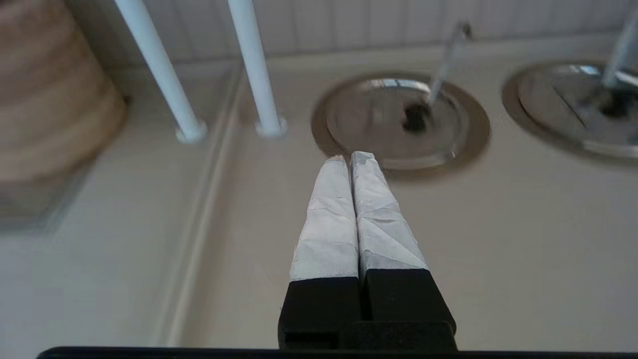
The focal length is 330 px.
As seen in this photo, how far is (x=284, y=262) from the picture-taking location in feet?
1.353

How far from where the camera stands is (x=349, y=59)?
28.35 inches

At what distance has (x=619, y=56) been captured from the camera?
1.828 feet

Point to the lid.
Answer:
(369, 122)

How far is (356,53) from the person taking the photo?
71.8 centimetres

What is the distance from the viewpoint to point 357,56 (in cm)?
71.8

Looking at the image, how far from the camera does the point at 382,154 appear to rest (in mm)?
534

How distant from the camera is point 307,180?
1.652 feet
